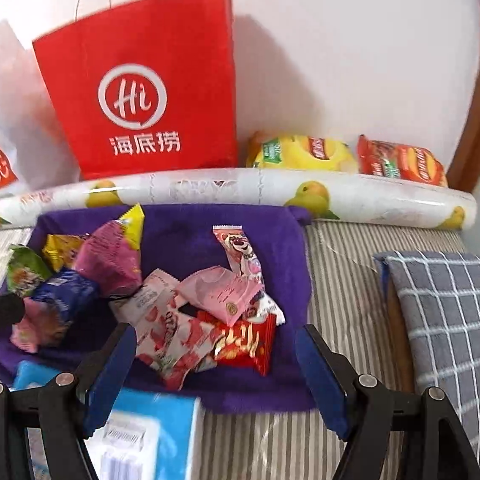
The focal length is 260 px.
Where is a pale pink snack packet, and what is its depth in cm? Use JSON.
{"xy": [216, 291], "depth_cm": 23.0}
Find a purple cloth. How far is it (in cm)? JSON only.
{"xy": [179, 243], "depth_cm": 29.9}
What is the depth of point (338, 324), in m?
0.233
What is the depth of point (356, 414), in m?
0.060
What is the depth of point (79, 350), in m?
0.224
